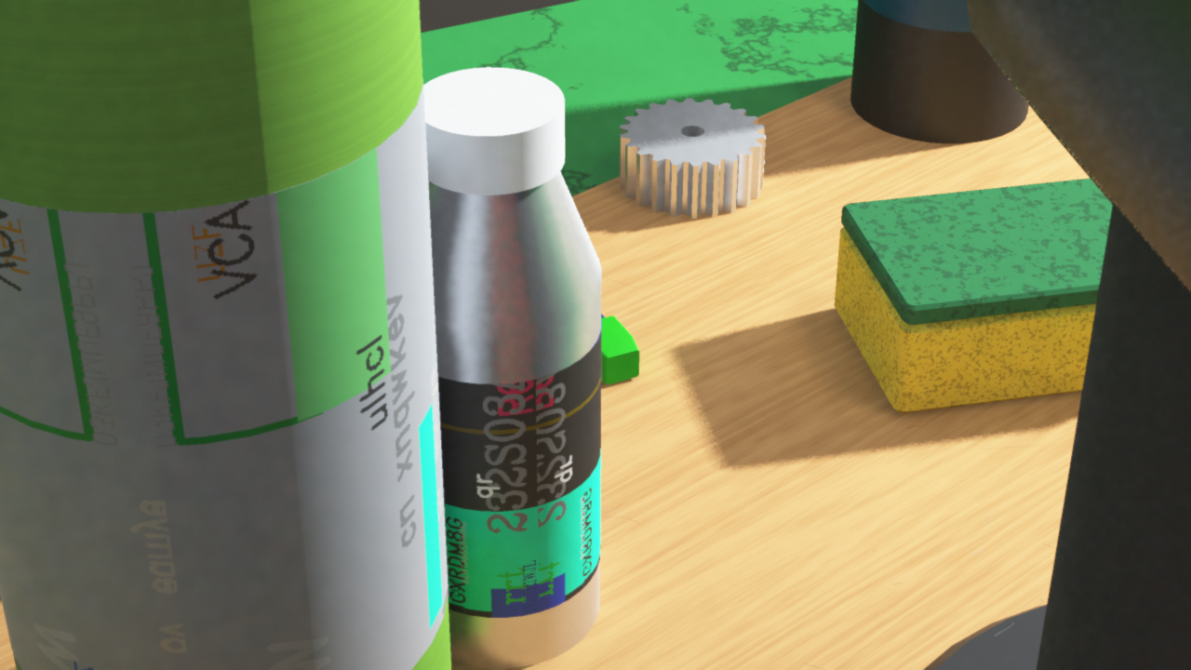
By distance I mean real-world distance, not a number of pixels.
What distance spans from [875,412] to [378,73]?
0.805 feet

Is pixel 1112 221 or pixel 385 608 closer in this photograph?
pixel 1112 221

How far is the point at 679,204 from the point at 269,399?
299 mm

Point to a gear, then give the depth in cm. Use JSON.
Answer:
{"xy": [691, 157], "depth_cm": 61.6}

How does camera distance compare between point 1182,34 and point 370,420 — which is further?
point 370,420

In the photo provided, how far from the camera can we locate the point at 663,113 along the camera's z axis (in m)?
0.64

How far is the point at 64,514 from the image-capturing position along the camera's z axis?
35.0cm

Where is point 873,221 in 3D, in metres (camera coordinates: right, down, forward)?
(0.076, -0.031, 0.552)

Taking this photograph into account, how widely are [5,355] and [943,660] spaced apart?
0.633 feet

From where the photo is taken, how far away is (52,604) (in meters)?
0.37

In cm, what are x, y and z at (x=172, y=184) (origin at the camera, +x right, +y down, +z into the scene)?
(-6.5, -2.3, 31.1)

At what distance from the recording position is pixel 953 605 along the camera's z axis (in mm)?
472

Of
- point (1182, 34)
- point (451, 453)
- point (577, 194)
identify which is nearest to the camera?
point (1182, 34)

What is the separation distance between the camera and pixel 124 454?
13.34 inches

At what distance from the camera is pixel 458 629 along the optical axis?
0.45 meters

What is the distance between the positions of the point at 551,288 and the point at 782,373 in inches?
6.25

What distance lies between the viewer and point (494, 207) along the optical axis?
1.306ft

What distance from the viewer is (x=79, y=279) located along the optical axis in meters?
0.32
